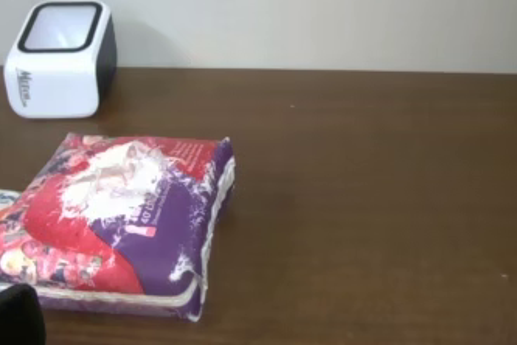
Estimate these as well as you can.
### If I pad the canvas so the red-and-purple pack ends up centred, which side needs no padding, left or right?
right

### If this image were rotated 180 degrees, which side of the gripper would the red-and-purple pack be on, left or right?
right

